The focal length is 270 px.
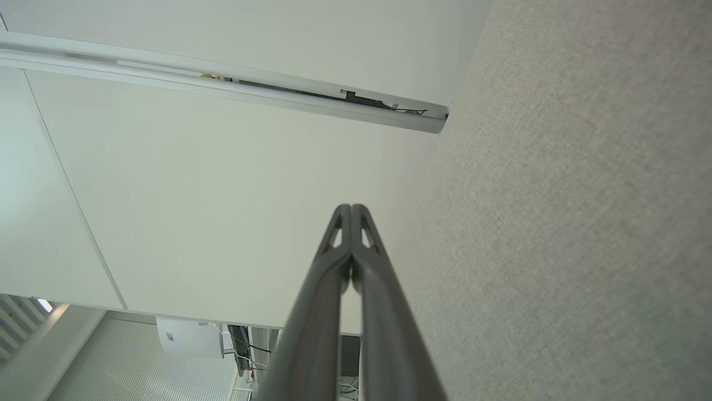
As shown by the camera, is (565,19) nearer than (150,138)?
Yes

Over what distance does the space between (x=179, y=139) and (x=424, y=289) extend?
733 millimetres

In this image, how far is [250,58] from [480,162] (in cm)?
57.3

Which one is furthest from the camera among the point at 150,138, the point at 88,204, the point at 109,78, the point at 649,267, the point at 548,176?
the point at 88,204

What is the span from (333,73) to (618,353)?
0.639 m

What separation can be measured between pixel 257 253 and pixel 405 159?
59.4 cm

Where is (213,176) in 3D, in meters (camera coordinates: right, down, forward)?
(-0.409, -0.061, 0.786)

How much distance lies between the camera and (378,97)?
25.50 inches

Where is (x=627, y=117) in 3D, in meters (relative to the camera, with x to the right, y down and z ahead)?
(0.132, -0.039, 0.127)

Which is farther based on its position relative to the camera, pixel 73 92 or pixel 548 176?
pixel 73 92

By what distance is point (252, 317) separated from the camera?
115.3 centimetres

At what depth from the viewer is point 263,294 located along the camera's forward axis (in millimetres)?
1065

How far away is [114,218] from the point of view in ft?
2.907

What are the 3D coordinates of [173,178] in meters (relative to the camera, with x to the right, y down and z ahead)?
(-0.535, -0.055, 0.796)

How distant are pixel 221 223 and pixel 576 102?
3.044ft

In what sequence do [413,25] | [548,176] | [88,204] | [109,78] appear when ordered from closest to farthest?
[548,176], [413,25], [109,78], [88,204]

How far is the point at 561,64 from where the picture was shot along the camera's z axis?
0.172 meters

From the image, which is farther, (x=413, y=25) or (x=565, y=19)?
(x=413, y=25)

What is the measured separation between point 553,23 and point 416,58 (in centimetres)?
45.1

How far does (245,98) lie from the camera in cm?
65.0

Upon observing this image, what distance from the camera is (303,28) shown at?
572 mm

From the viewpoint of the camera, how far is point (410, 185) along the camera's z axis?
776 millimetres

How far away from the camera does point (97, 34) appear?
0.581 metres
